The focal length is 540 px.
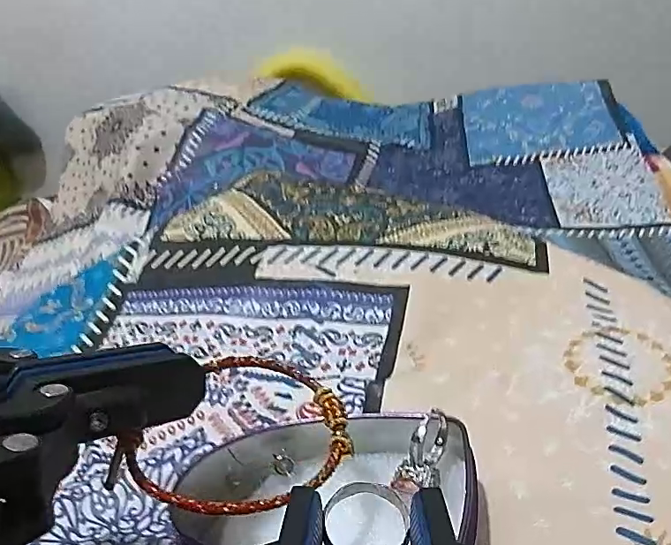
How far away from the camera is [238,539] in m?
0.147

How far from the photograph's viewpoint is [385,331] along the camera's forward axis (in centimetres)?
26.7

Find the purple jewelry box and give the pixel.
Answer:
(457,494)

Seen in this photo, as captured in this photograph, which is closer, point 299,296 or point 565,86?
point 299,296

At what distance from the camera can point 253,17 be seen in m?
1.353

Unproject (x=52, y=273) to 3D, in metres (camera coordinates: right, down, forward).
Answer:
(-0.314, -0.010, 0.552)

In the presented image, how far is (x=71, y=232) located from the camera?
58.8 centimetres

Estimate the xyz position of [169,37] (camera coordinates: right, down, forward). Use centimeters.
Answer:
(-46.7, -68.3, 140.6)

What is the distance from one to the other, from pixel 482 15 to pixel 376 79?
0.330 m

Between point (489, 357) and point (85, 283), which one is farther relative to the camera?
point (85, 283)

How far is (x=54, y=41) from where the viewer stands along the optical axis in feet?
4.704

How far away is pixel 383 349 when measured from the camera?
259 mm

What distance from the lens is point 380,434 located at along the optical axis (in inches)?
7.16

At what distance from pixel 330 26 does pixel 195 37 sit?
1.235ft

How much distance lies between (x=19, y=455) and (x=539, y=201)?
54.5cm

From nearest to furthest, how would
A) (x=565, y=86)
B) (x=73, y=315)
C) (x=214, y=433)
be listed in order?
1. (x=214, y=433)
2. (x=73, y=315)
3. (x=565, y=86)

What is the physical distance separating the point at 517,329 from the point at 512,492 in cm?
9.6

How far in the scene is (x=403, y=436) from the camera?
17.8 cm
